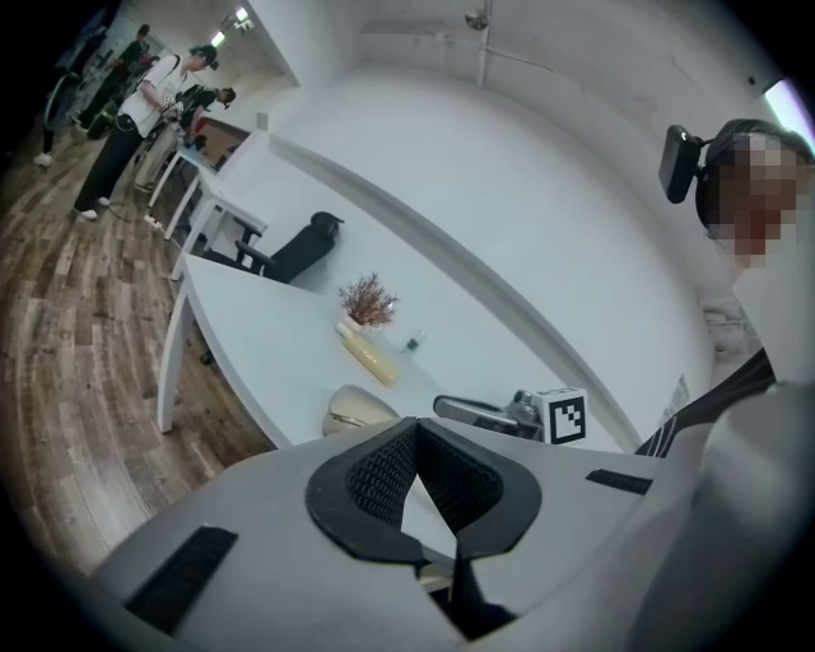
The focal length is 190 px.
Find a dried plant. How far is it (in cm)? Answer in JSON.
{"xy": [366, 302], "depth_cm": 67.9}
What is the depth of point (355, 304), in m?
0.694
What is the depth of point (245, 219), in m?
1.106
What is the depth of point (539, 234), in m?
0.979
